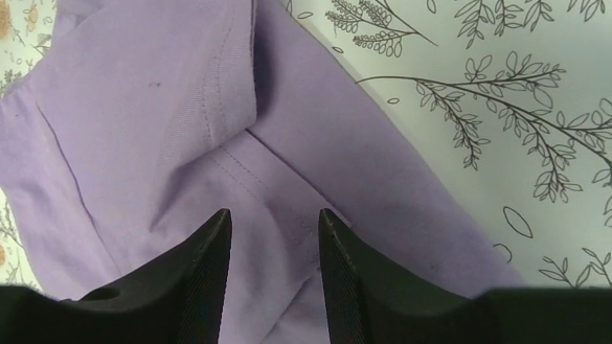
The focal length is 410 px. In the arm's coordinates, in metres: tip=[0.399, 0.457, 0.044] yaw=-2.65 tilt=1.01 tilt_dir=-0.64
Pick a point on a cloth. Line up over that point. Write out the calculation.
Cloth: at (180, 100)
Where the gripper would land: (297, 214)
Offset right in the picture ~ -0.045 m
Offset up in the picture ~ 0.047 m
Picture right, in the arm's axes = (cos(yaw), sin(yaw)) = (cos(-2.65), sin(-2.65)) = (-0.882, -0.472)
Picture up, in the arm's axes = (-sin(yaw), cos(yaw)) = (0.472, -0.882)
Move = offset right * picture right + offset up * picture up = -0.045 * (-0.882, -0.472) + 0.047 * (0.472, -0.882) = (0.062, -0.020) m
Goal = tip + move = (0.399, 0.457) + (0.062, -0.020) = (0.461, 0.437) m
Length of the move = sqrt(0.062**2 + (-0.020)**2) = 0.065 m
Lined up before moving (within 0.02 m)? 0.065 >= 0.02, so no
